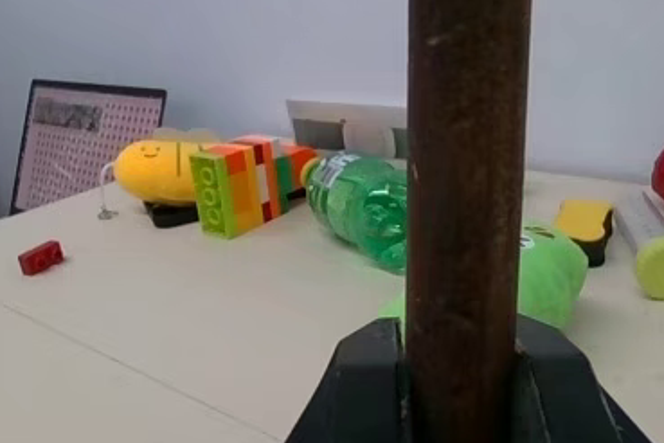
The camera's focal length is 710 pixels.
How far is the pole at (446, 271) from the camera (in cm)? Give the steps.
Actual span: about 1.1 cm
Edges: (409, 271), (517, 272)
Apparent span = sqrt((517 - 409)^2 + (272 - 271)^2) = 108 px
Depth = focal length * actual span / apparent span = 710 * 1.1 / 108 = 7.2 cm
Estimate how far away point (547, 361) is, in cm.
7.7
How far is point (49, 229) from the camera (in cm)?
60.6
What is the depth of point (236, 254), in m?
0.521
